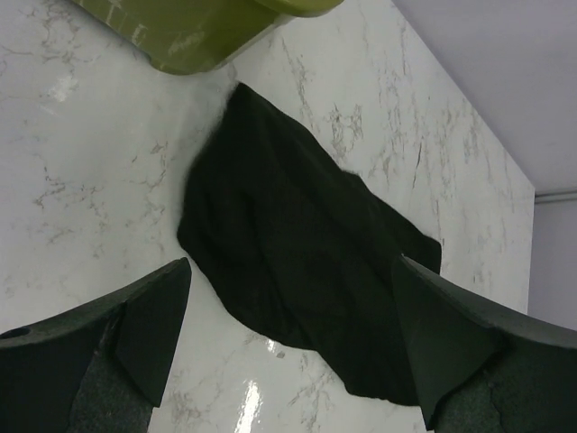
The z-distance from the camera to pixel (377, 295) is 451 millimetres.
The distance from pixel (289, 323) to pixel (258, 50) is 302 millimetres.
From the viewpoint of this photo, pixel (289, 323) is 383 millimetres away.
